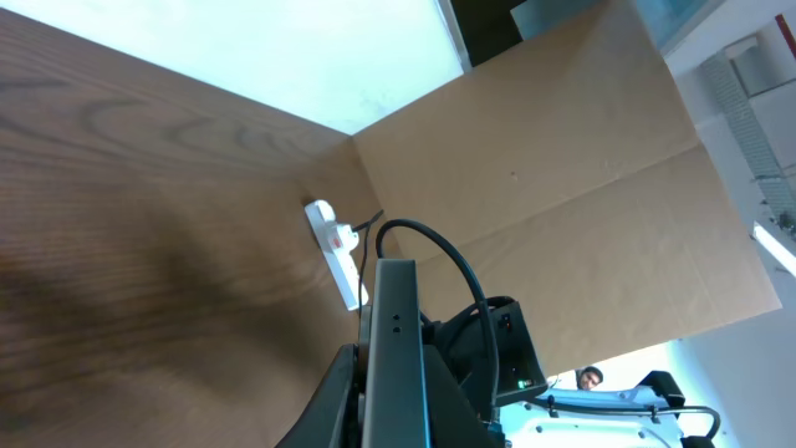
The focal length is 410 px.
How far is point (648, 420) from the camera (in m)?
0.34
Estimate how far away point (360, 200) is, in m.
1.02
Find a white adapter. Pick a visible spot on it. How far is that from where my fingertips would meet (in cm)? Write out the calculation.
Where the fingertips would meet: at (397, 367), depth: about 9.5 cm
White adapter: at (338, 238), depth: about 70.5 cm
Forward = object depth - fingertip depth = 70.5 - 9.5 = 61.0 cm
Right of the fingertips: about -10.7 cm
Down from the fingertips: about -0.9 cm
Straight-line distance = sqrt(forward^2 + right^2 + down^2) = sqrt(61.0^2 + (-10.7)^2 + (-0.9)^2) = 61.9 cm
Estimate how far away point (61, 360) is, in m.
0.30
